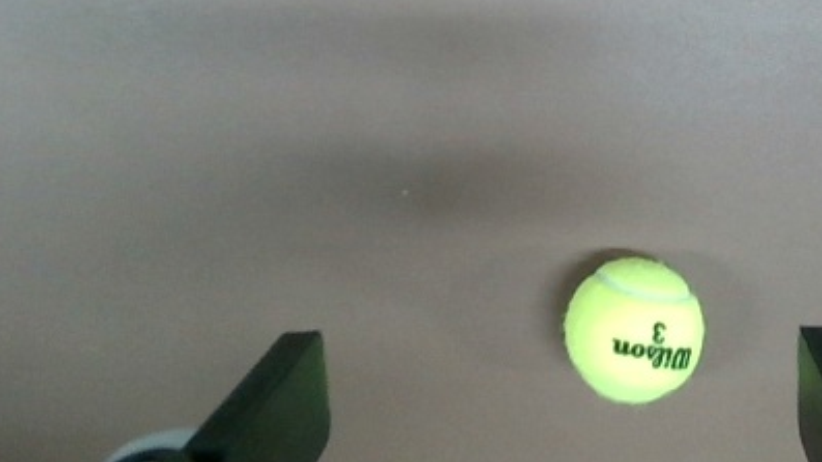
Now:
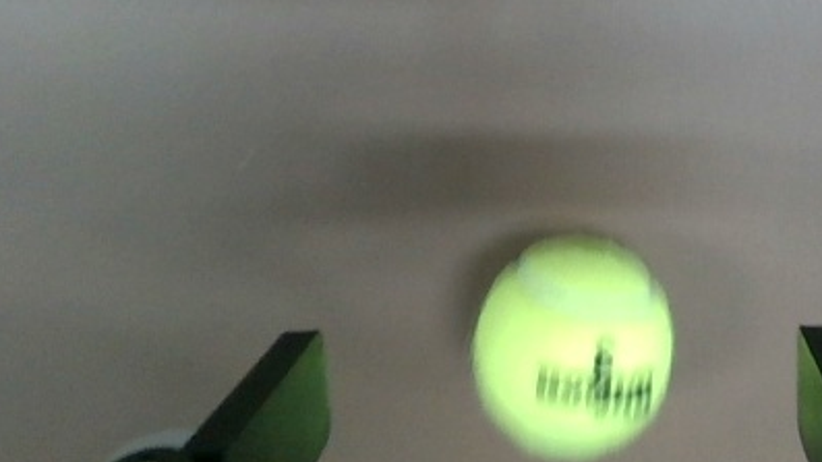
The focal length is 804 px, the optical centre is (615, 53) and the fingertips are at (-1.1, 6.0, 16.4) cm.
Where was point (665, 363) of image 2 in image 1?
[699, 346]
